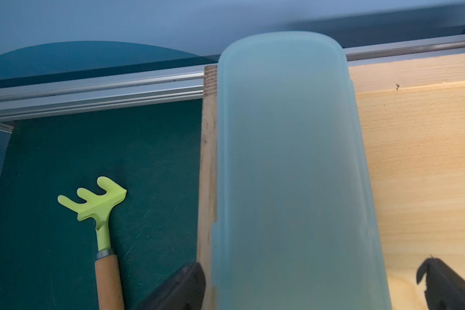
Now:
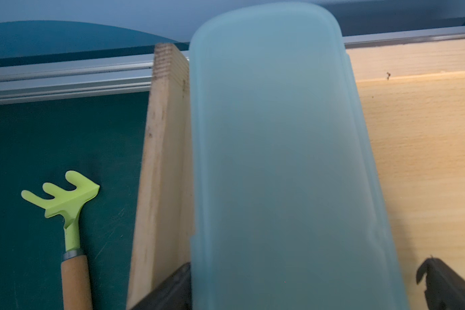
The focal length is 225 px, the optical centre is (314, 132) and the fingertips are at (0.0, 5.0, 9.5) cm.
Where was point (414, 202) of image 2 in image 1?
[422, 193]
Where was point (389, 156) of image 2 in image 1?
[400, 155]
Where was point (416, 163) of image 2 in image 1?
[423, 161]
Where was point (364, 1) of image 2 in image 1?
[367, 14]
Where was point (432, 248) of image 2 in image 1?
[438, 231]
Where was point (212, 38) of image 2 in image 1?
[235, 61]
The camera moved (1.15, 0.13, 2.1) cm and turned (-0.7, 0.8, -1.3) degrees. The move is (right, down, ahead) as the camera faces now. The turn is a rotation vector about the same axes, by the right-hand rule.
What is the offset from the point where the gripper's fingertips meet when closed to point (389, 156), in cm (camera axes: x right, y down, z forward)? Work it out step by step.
Match in image 1: (400, 155)
Lens distortion: small
Corrected for the turn = (400, 155) rotated by (0.7, -0.8, 1.3) degrees = (396, 154)
Shift in x = 396 - 389 = 7 px, too small to triangulate
Depth by eye: about 12.8 cm
Right of the camera = (x - centre x) * depth / focal length = (389 - 314) * 12.8 / 225 = 4.3 cm
Down from the camera = (y - centre y) * depth / focal length = (156 - 132) * 12.8 / 225 = 1.4 cm
From the fingertips = (right, down, depth) - fingertips = (4.3, 1.4, 12.8) - (0.0, 5.0, 9.5) = (4.3, -3.6, 3.3) cm
Between the fingers? no
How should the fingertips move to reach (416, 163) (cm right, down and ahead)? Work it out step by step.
Match in image 1: (423, 161)
Lens distortion: small
Corrected for the turn = (423, 161) rotated by (0.7, -0.8, 1.3) degrees = (418, 160)
Shift in y = 160 - 163 = -3 px, too small to triangulate
Depth by eye: about 12.7 cm
Right of the camera = (x - centre x) * depth / focal length = (416 - 314) * 12.7 / 225 = 5.8 cm
Down from the camera = (y - centre y) * depth / focal length = (163 - 132) * 12.7 / 225 = 1.7 cm
From the fingertips = (right, down, depth) - fingertips = (5.8, 1.7, 12.7) - (0.0, 5.0, 9.5) = (5.8, -3.3, 3.2) cm
Between the fingers? no
